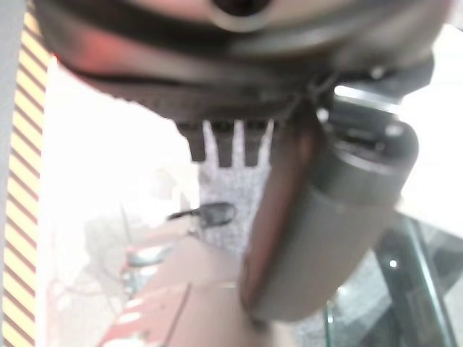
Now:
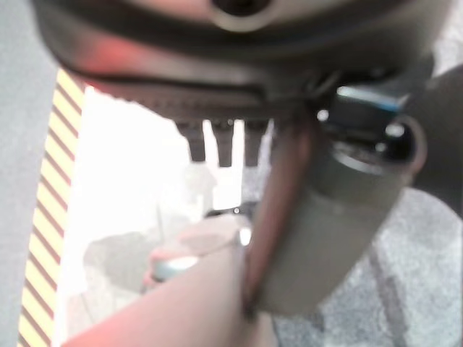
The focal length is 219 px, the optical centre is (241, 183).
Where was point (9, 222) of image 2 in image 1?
out of view
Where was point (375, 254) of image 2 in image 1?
hidden
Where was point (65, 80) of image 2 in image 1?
[25, 80]
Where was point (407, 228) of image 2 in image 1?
hidden
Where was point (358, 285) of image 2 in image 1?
hidden
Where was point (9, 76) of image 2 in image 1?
out of view
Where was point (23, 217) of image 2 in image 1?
out of view
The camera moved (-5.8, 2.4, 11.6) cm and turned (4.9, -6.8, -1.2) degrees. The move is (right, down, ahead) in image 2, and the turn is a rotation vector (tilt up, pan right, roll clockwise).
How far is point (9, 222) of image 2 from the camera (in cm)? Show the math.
In image 1: out of view, so can't triangulate
Depth by eye ≈ 49.0 cm
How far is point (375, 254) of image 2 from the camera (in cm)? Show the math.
In image 1: hidden, so can't triangulate
Depth by eye ≈ 52.7 cm
